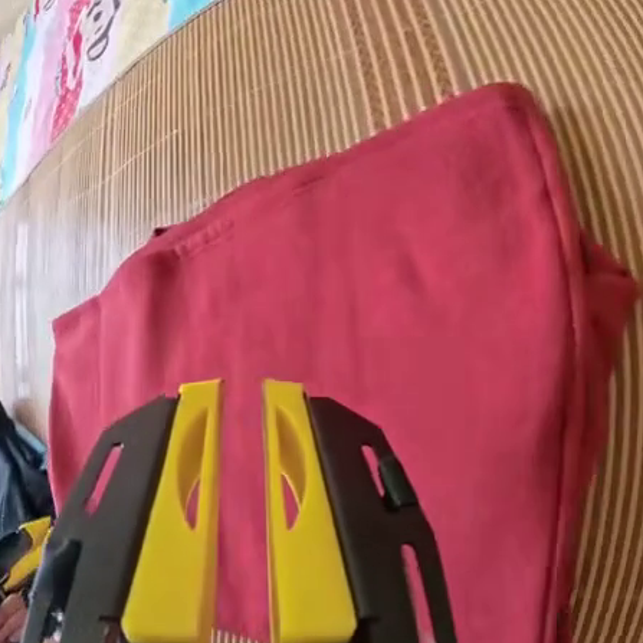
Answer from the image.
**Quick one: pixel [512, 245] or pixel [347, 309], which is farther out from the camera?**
Pixel [347, 309]

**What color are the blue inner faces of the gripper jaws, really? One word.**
Yellow

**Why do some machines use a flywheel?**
A flywheel stores rotational energy and smooths out changes in speed.

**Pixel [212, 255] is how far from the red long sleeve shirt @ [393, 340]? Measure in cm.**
17.2 cm

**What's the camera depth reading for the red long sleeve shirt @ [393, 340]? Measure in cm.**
24.9 cm

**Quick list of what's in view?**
A folded garment, gripper jaws, a striped mat-like surface, a colorful printed cloth at the top left, and part of another dark and yellow device at the lower left.

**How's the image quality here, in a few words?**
Daylit, slightly soft and grainy

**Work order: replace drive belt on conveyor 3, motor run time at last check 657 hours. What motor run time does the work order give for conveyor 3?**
The motor run time at last check was 657 hours.

